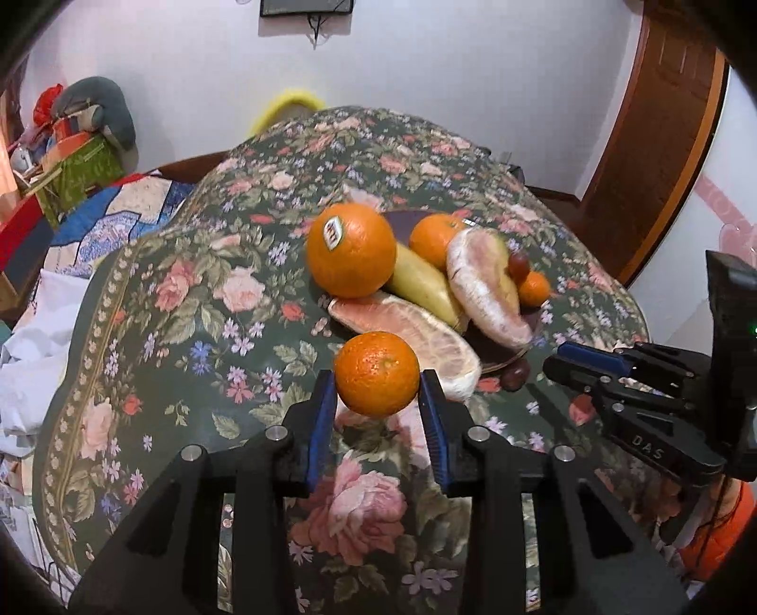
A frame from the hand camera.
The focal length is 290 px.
Taking image rows numbered from the top, is the row of the peeled pomelo segment near x=437, y=347 minus the row of the big orange near x=350, y=246 negative or positive? positive
To slide the dark plate near x=495, y=357 toward the centre of the photo, which side of it should I push, left or right? right
Which thirds line could the floral cloth near x=203, y=327 reach without crossing the centre of the frame: right or left? left
If the dark plate near x=495, y=357 were slid sideways to the farther side edge of the photo, which edge would it reach, right or left? left
